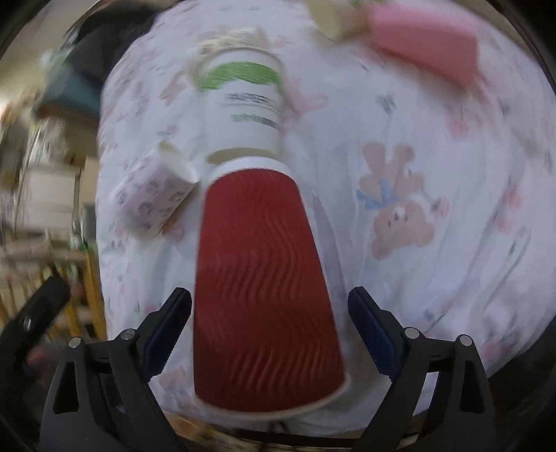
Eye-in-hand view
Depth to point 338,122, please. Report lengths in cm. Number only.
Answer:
13.9
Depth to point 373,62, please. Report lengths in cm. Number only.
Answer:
12.8
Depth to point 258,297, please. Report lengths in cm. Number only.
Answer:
8.2
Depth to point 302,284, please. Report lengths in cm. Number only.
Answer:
8.8
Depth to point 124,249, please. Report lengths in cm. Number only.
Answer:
23.4
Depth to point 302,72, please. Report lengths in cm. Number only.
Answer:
15.4
